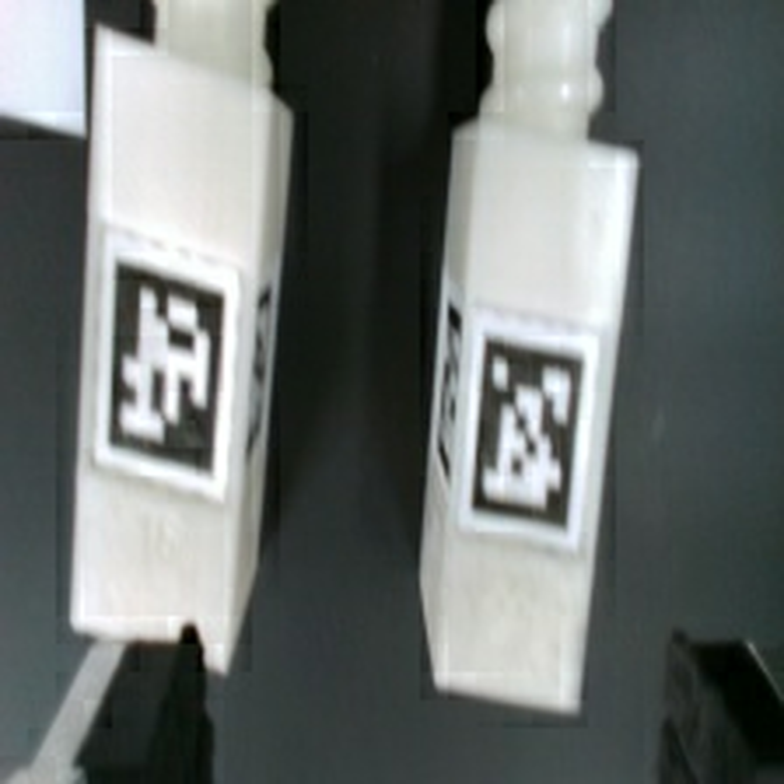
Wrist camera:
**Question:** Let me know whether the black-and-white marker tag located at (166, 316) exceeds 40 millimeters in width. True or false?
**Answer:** false

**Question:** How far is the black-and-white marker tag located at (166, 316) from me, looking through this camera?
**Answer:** 10.0 centimeters

